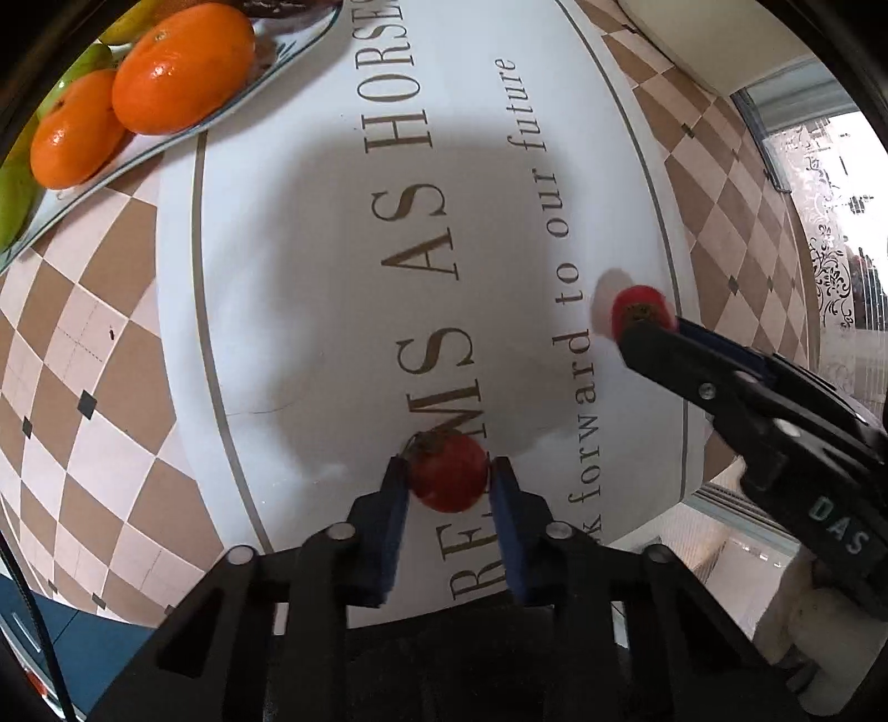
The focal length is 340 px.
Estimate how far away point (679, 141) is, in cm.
15.1
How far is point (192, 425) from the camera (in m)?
0.108
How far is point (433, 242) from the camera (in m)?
0.124
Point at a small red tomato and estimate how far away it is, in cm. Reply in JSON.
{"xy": [448, 465], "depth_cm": 11.1}
